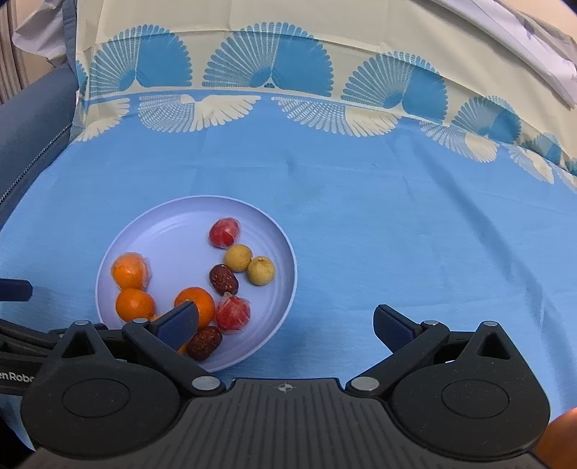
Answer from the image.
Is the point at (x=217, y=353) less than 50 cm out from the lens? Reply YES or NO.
YES
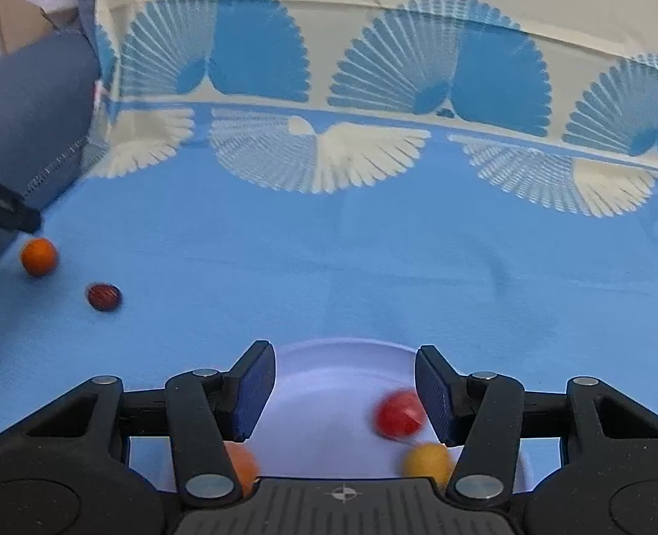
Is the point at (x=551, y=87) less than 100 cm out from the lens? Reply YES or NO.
YES
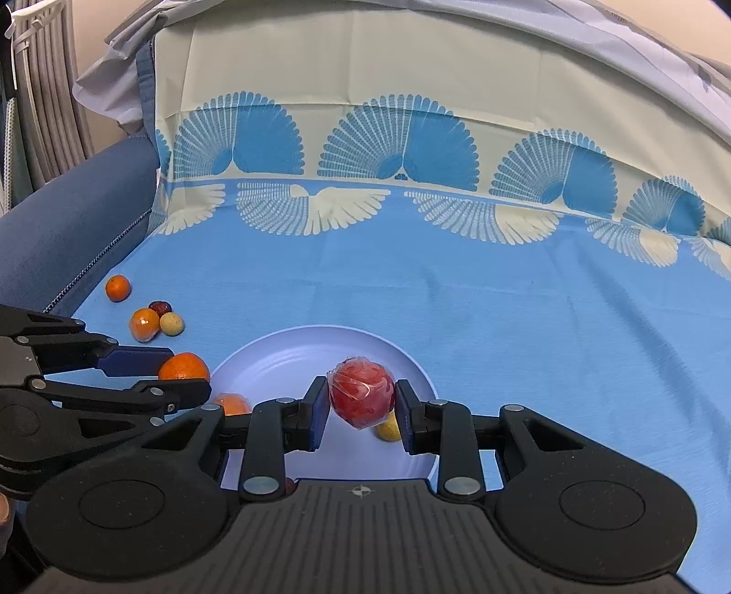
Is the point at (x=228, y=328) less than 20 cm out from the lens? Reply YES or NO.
NO
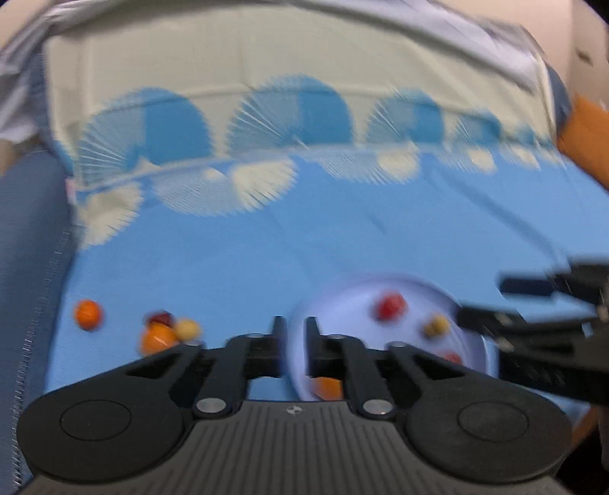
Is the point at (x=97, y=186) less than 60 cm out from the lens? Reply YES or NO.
YES
